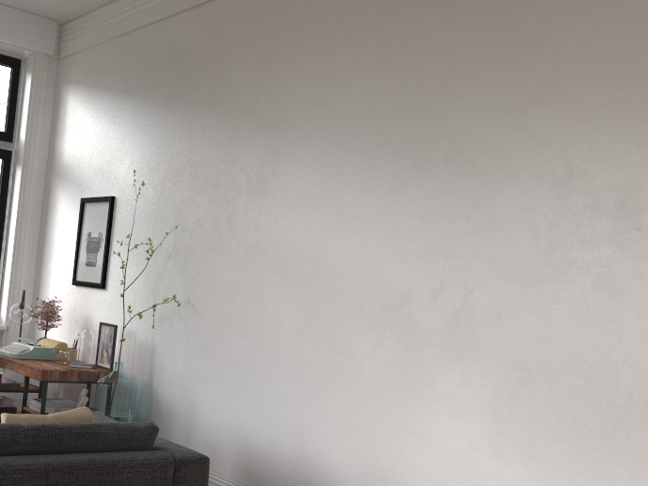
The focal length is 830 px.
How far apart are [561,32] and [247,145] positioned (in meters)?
2.46

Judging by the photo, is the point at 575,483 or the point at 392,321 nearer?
the point at 575,483

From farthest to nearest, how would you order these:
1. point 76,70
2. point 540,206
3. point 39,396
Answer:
point 76,70, point 39,396, point 540,206

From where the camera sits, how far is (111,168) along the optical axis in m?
7.36

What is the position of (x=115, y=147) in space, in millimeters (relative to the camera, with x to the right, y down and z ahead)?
(-1844, -845, 7358)

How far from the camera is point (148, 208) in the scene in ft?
22.2

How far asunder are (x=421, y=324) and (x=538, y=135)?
3.70 feet

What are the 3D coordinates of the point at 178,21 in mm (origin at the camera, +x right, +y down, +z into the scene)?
(-1171, -1774, 6760)

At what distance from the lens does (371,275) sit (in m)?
4.73

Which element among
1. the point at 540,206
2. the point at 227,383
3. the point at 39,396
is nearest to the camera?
the point at 540,206

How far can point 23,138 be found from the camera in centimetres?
837

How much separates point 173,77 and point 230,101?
92cm

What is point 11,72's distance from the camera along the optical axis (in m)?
8.52

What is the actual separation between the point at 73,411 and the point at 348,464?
1.57 meters

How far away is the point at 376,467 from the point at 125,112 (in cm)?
417

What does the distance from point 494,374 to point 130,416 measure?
127 inches

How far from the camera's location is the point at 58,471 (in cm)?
361

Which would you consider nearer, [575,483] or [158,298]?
[575,483]

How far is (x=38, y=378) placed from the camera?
20.1 ft

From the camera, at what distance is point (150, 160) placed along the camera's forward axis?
6.84 metres

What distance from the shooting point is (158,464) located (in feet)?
12.9

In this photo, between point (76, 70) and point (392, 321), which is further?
point (76, 70)

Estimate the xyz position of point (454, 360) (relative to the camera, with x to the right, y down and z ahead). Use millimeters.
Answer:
(658, 593, 4201)
